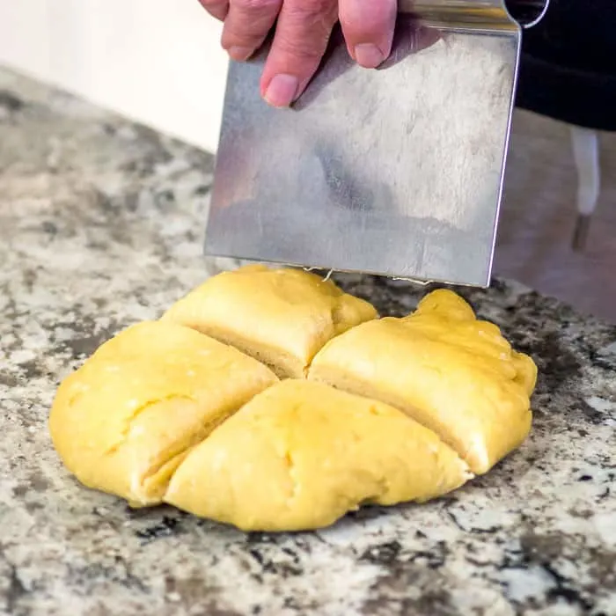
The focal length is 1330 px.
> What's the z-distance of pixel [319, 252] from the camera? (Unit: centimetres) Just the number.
60.6
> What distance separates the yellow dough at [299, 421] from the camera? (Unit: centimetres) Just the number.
53.1
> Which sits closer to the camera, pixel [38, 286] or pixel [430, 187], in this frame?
pixel [430, 187]
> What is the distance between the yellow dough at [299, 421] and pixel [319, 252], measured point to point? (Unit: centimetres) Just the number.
10.4
